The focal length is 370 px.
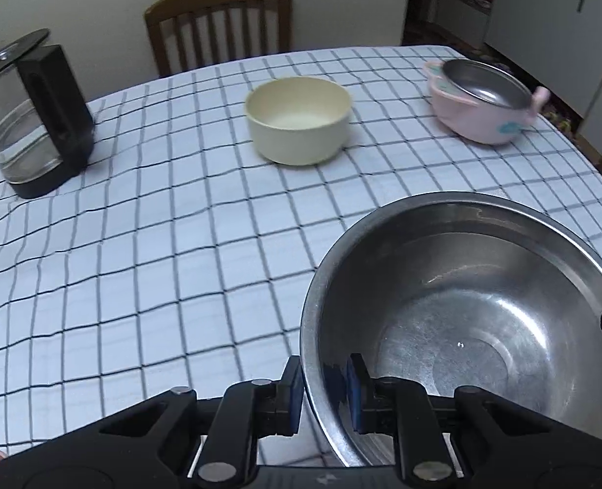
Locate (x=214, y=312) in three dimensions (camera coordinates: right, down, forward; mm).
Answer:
(-68, 52, 278)

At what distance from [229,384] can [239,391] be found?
0.165m

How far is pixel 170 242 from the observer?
0.322 meters

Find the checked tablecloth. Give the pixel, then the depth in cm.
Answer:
(158, 268), 30.4 cm

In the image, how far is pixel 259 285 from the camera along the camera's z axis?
29.3cm

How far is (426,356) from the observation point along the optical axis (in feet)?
0.575

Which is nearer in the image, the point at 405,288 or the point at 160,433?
the point at 160,433

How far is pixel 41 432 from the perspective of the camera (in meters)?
0.211

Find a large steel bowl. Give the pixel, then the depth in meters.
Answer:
(476, 317), 0.186 meters

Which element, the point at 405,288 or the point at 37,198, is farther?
the point at 37,198

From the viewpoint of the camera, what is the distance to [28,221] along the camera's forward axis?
348mm

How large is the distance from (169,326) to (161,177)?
0.590ft

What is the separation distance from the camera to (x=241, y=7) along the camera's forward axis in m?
0.976

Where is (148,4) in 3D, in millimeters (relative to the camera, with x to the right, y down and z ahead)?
(-471, -736, 870)

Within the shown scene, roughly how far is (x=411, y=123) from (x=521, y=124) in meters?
0.140

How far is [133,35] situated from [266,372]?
1.134 m

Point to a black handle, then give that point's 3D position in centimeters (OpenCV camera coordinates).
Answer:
(60, 105), at (-24.0, -14.3, 28.8)

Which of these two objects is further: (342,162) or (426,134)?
(426,134)

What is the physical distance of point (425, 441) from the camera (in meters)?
0.064

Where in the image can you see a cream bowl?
[297,118]

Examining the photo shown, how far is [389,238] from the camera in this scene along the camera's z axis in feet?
0.602
